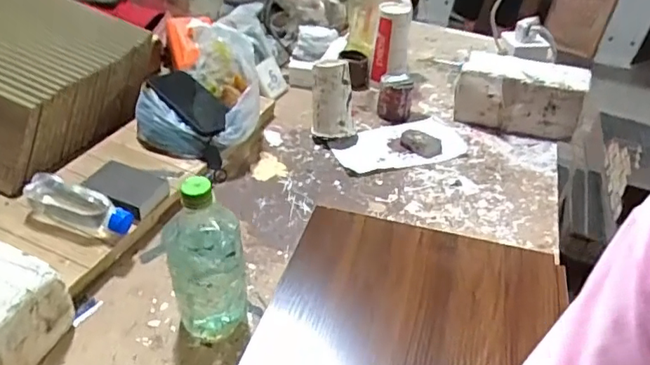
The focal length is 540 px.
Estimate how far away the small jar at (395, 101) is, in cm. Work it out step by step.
Edges: (395, 75), (395, 123)
Physical size ≈ 9.6 cm
Size in the image = 123 − 75 = 48 px
Depth = focal length × physical size ÷ size in the image = 540 × 9.6 ÷ 48 = 108.0 cm
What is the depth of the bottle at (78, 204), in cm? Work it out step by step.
Edges: (25, 185), (130, 227)
Physical size ≈ 15.2 cm
Size in the image = √((130 − 25)² + (227 − 185)²) = 113 px
Depth = focal length × physical size ÷ size in the image = 540 × 15.2 ÷ 113 = 72.6 cm
